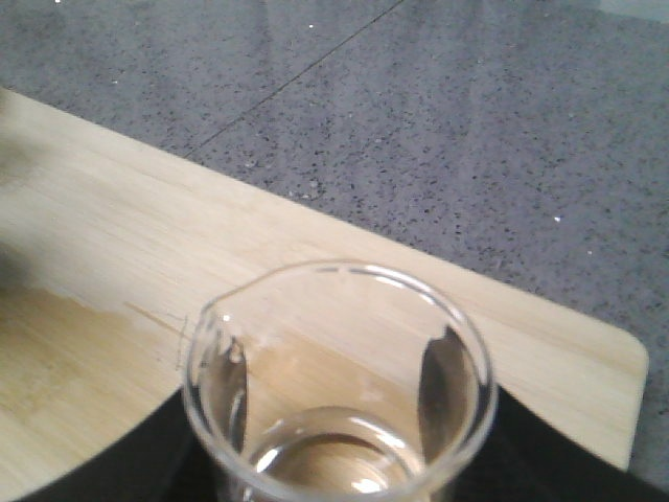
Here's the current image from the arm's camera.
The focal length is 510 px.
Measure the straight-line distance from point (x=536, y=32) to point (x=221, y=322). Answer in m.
0.353 m

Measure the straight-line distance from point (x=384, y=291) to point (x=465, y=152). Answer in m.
0.181 m

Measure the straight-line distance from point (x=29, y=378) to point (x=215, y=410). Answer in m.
0.095 m

